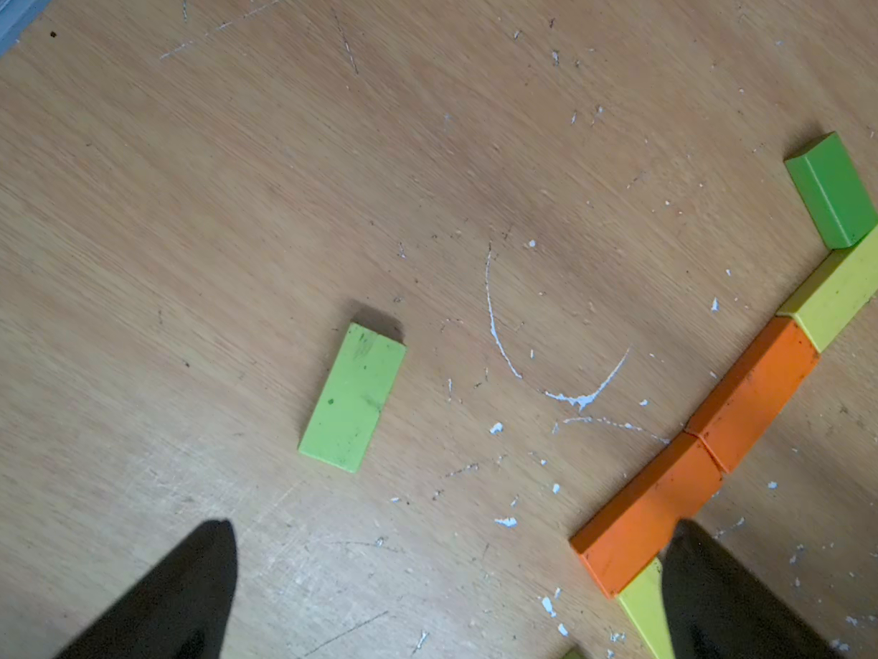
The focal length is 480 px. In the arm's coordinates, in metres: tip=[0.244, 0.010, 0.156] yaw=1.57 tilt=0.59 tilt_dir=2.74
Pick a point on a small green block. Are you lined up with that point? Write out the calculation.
Small green block: at (366, 364)
Going straight down, the gripper lands at: (364, 405)
Gap right in the image ≈ 0.001 m
Gap up in the image ≈ 0.018 m
Image right, in the arm's axes = (cos(yaw), sin(yaw)) = (cos(1.57), sin(1.57)) = (0.001, 1.000)
Image up, in the arm's axes = (-sin(yaw), cos(yaw)) = (-1.000, 0.001)
Move = gap right × image right + gap up × image up = 0.001 × (0.001, 1.000) + 0.018 × (-1.000, 0.001) = (-0.018, 0.001) m
New position = tip + move = (0.244, 0.010) + (-0.018, 0.001) = (0.226, 0.011) m
Distance to move = √((-0.018)² + 0.001²) = 0.018 m
Lined up (within 0.02 m)? 0.018 < 0.02, so yes
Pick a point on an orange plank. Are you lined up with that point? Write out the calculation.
Orange plank: at (625, 534)
Going straight down, the gripper lands at: (364, 405)
Gap right in the image ≈ 0.139 m
Gap up in the image ≈ -0.071 m
Image right, in the arm's axes = (cos(yaw), sin(yaw)) = (cos(1.57), sin(1.57)) = (0.001, 1.000)
Image up, in the arm's axes = (-sin(yaw), cos(yaw)) = (-1.000, 0.001)
Move = gap right × image right + gap up × image up = 0.139 × (0.001, 1.000) + (-0.071) × (-1.000, 0.001) = (0.071, 0.139) m
New position = tip + move = (0.244, 0.010) + (0.071, 0.139) = (0.315, 0.149) m
Distance to move = √(0.071² + 0.139²) = 0.156 m
Lined up (within 0.02 m)? 0.156 ≥ 0.02, so no
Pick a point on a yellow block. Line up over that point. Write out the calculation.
Yellow block: at (854, 271)
Going straight down, the gripper lands at: (364, 405)
Gap right in the image ≈ 0.298 m
Gap up in the image ≈ 0.062 m
Image right, in the arm's axes = (cos(yaw), sin(yaw)) = (cos(1.57), sin(1.57)) = (0.001, 1.000)
Image up, in the arm's axes = (-sin(yaw), cos(yaw)) = (-1.000, 0.001)
Move = gap right × image right + gap up × image up = 0.298 × (0.001, 1.000) + 0.062 × (-1.000, 0.001) = (-0.062, 0.298) m
New position = tip + move = (0.244, 0.010) + (-0.062, 0.298) = (0.182, 0.308) m
Distance to move = √((-0.062)² + 0.298²) = 0.304 m
Lined up already (within 0.02 m)? 0.304 ≥ 0.02, so no
